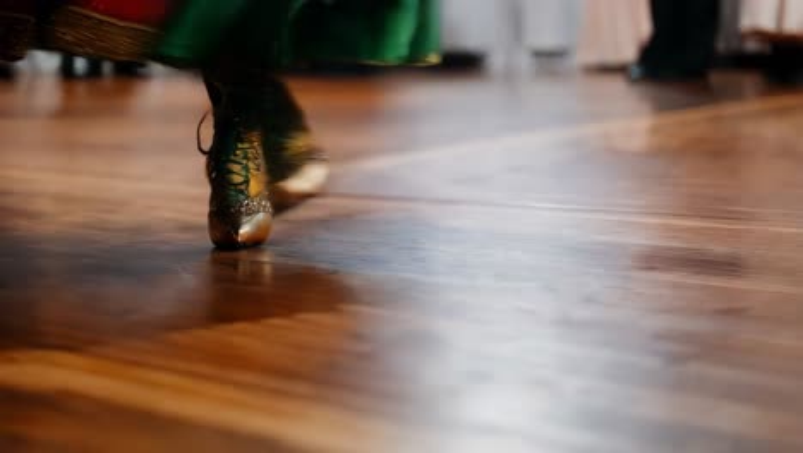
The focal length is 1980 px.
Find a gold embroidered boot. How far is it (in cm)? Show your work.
Location: (237, 174)
Endpoints: (234, 90), (241, 247)
Size in pixels = √((241 − 234)² + (247 − 90)²) = 157 px
Physical size ≈ 21.0 cm
Depth = focal length × physical size / size in pixels = 1980 × 21.0 / 157 = 264.8 cm
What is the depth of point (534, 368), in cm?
202.1
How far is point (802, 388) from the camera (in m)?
1.95
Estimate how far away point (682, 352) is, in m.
2.07
